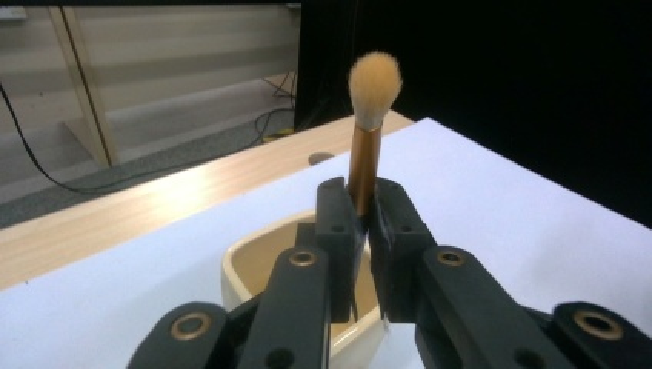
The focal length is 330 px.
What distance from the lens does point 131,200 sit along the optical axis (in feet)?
1.225

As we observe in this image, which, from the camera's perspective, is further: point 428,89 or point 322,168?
point 428,89

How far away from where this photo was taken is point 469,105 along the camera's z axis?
1.087 m

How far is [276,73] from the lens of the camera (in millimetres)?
1728

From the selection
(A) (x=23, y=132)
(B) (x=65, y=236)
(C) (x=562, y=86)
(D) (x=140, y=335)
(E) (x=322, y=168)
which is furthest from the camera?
(A) (x=23, y=132)

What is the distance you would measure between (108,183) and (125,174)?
76mm

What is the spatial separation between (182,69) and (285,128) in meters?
0.651

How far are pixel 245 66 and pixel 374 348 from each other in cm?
158.0

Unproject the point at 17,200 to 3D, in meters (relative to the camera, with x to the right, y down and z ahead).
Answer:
(-1.096, 0.057, 1.173)

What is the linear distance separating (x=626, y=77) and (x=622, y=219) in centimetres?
52.6

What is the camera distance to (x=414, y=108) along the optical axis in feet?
4.167

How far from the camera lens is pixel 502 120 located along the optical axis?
1021 millimetres

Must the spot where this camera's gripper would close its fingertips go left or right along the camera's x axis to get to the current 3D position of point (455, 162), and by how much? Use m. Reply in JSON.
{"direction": "right", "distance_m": 0.189}

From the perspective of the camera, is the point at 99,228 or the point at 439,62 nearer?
the point at 99,228

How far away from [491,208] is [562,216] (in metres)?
0.100

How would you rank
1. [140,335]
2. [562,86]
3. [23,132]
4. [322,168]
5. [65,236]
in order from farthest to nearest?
[23,132] > [562,86] > [322,168] > [65,236] > [140,335]

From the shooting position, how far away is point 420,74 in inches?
47.11

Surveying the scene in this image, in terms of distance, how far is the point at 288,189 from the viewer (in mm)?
401

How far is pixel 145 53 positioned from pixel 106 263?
46.68 inches

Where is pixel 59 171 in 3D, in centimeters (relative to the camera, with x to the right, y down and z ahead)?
(-104.0, -5.1, 128.5)

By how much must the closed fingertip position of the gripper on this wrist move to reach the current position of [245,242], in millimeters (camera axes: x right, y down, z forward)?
(-56, 25, 76)

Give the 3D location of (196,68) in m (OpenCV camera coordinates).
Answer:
(-0.549, -0.488, 1.394)

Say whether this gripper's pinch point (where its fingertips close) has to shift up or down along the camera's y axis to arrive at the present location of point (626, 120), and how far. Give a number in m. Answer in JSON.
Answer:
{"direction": "up", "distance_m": 0.161}

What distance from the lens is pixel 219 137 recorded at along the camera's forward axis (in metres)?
1.708

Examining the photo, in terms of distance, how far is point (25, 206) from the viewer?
1.157 m

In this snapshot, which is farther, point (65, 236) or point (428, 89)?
point (428, 89)

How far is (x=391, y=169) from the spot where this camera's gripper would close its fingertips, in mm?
365
